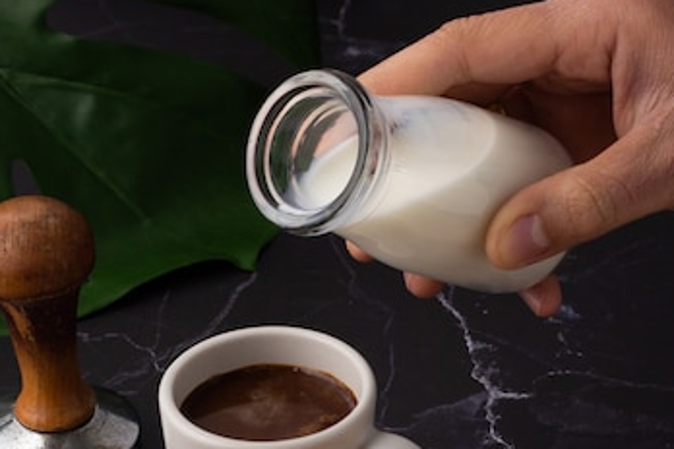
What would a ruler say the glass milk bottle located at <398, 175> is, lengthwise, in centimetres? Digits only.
10.5
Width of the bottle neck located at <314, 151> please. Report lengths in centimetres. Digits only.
5.3
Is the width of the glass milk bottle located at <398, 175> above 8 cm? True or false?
False.
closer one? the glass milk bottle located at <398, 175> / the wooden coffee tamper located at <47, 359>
glass milk bottle
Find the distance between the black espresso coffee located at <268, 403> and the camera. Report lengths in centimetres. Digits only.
97.1
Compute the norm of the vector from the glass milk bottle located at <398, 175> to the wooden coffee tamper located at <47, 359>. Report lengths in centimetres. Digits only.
21.2
